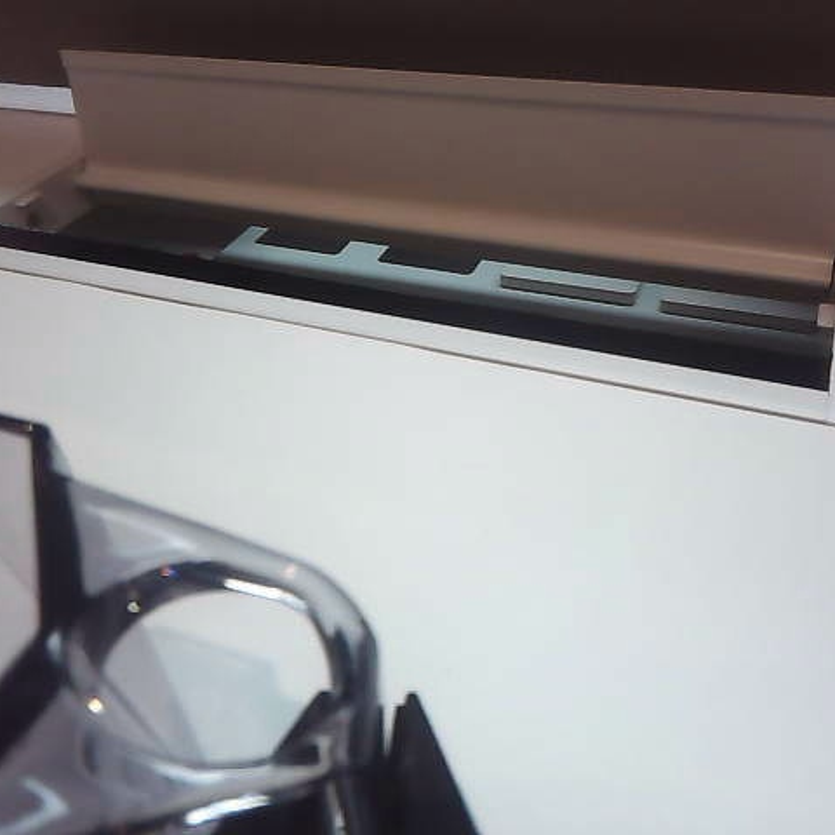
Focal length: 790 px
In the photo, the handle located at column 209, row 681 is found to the left of the gripper.
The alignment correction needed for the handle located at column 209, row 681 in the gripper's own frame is 1.9 inches left and 2.9 inches down.
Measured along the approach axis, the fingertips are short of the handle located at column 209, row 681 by 2.7 inches.
